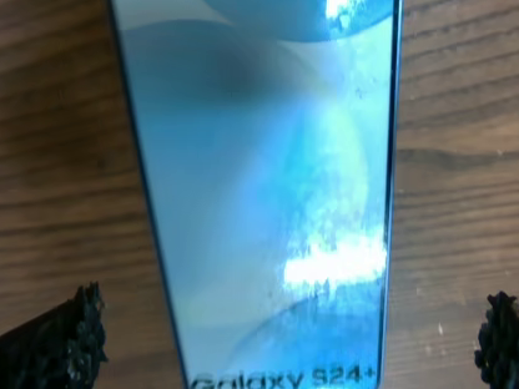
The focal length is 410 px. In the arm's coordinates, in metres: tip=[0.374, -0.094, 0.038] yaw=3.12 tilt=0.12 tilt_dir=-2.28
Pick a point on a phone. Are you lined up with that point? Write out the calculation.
Phone: at (256, 33)
Spot straight below the gripper: (286, 242)
Error right in the image ≈ -0.008 m
Error up in the image ≈ 0.062 m
Image right, in the arm's axes = (cos(yaw), sin(yaw)) = (cos(3.12), sin(3.12)) = (-1.000, 0.022)
Image up, in the arm's axes = (-sin(yaw), cos(yaw)) = (-0.022, -1.000)
Move = error right * image right + error up * image up = -0.008 * (-1.000, 0.022) + 0.062 * (-0.022, -1.000) = (0.007, -0.062) m
Target = tip + move = (0.374, -0.094) + (0.007, -0.062) = (0.381, -0.156) m
Length of the move = sqrt(0.007^2 + (-0.062)^2) = 0.062 m
Lined up (within 0.02 m)? 0.062 >= 0.02, so no
